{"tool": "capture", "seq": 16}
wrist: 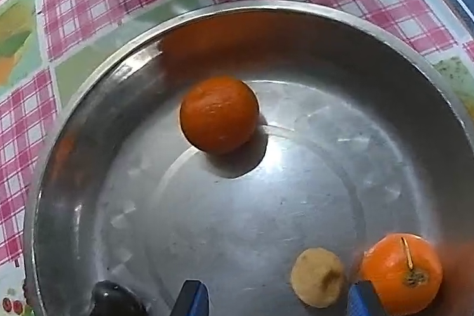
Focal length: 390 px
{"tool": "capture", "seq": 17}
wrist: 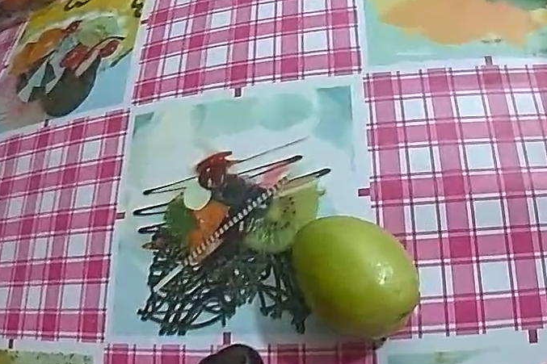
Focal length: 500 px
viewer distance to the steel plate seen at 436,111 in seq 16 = 0.17m
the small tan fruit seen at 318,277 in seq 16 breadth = 0.03m
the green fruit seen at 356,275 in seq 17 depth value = 0.17m
